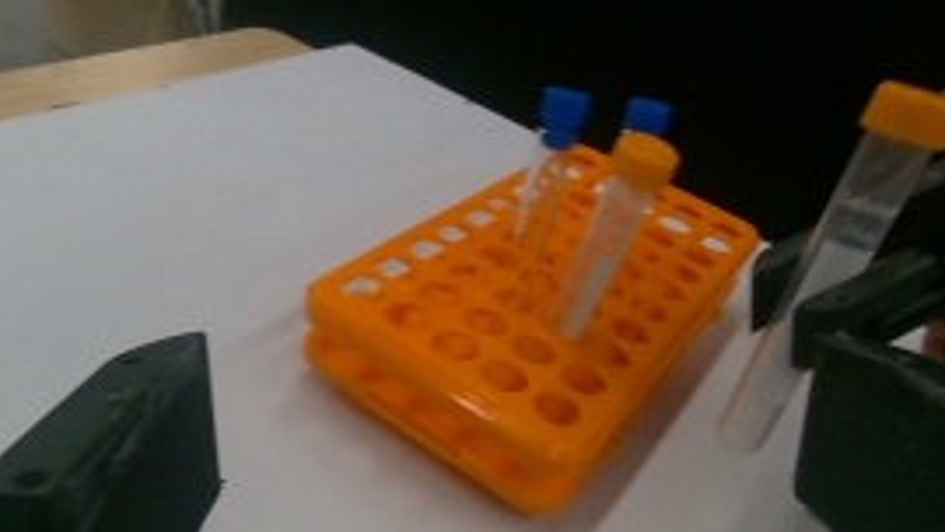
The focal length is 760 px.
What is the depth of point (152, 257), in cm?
36.8
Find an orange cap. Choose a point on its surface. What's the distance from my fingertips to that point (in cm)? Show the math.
Where the fingertips would meet: at (497, 377), depth ≈ 11.2 cm
Orange cap: at (911, 113), depth ≈ 18.3 cm
Ahead = object depth - fingertip depth = 18.3 - 11.2 = 7.1 cm
Right of the fingertips ≈ 10.7 cm
Down from the fingertips ≈ -6.3 cm
Total distance = √(ahead² + right² + down²) = √(7.1² + 10.7² + (-6.3)²) = 14.3 cm
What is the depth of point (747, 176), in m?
1.08
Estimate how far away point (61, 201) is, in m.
0.39
